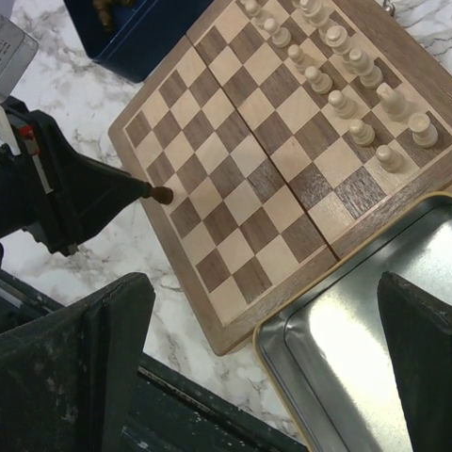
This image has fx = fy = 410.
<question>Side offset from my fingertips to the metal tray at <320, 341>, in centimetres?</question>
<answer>4.1 centimeters right</answer>
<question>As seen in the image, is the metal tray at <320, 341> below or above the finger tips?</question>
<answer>below</answer>
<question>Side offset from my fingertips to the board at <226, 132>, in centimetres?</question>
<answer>4.1 centimeters left</answer>
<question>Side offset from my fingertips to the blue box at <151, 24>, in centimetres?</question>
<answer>12.5 centimeters left</answer>
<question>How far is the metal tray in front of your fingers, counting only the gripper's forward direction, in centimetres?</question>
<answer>6.5 centimeters</answer>
